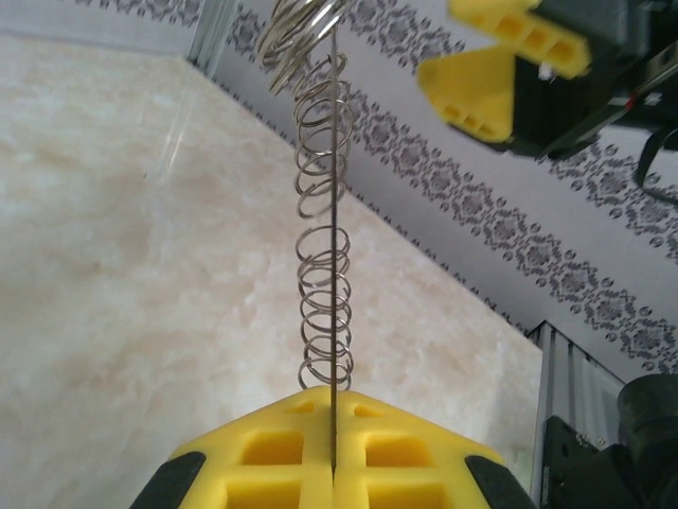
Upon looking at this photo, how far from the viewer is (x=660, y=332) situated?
55.3cm

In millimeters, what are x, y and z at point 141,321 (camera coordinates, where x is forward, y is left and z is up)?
(281, 129, -43)

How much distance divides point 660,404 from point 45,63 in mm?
659

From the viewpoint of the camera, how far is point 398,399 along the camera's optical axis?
0.348m

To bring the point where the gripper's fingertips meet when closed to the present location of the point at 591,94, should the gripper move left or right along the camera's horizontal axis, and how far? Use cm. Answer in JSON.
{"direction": "right", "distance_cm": 12.3}

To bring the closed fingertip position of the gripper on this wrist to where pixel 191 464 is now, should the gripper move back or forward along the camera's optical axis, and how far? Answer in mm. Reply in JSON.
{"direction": "back", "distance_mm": 33}

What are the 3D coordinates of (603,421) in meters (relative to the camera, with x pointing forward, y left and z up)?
(0.484, -0.319, -0.192)

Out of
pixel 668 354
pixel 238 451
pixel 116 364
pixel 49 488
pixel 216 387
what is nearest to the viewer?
pixel 238 451

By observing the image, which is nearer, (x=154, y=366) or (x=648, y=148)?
(x=648, y=148)

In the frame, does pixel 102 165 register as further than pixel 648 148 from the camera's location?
Yes

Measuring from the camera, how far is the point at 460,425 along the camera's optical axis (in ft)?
1.189

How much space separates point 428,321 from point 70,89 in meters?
0.464

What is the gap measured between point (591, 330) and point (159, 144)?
2.040ft

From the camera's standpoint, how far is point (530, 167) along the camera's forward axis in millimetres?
570

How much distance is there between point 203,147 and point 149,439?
1.176 ft

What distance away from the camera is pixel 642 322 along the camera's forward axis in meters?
0.560

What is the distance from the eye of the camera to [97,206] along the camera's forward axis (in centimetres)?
34.0

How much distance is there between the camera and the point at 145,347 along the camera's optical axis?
0.269m

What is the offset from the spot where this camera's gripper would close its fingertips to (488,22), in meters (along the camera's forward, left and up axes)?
(0.078, -0.064, 0.132)

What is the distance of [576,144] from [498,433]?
27.0 centimetres

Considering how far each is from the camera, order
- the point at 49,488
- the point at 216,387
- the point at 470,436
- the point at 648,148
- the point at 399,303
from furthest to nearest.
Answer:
the point at 399,303 → the point at 470,436 → the point at 216,387 → the point at 648,148 → the point at 49,488

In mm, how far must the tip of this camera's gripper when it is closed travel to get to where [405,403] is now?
276

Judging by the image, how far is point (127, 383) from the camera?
0.246 meters

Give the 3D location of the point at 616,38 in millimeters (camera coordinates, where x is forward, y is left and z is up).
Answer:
(153, -106, 81)

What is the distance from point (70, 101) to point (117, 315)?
0.285 meters

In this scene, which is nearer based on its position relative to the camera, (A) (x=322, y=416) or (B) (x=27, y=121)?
(A) (x=322, y=416)

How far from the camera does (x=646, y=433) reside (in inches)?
11.03
